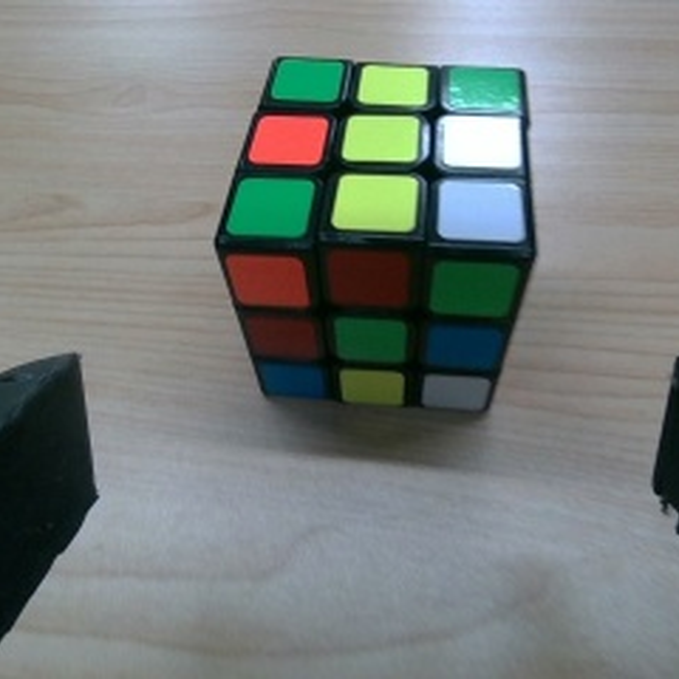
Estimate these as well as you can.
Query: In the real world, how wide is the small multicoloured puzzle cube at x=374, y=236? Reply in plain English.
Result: Just about 56 millimetres.
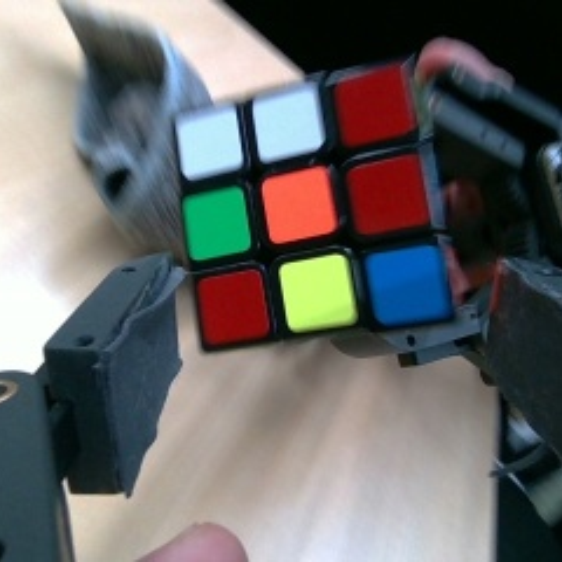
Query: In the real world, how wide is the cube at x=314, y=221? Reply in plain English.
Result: Just about 73 millimetres.
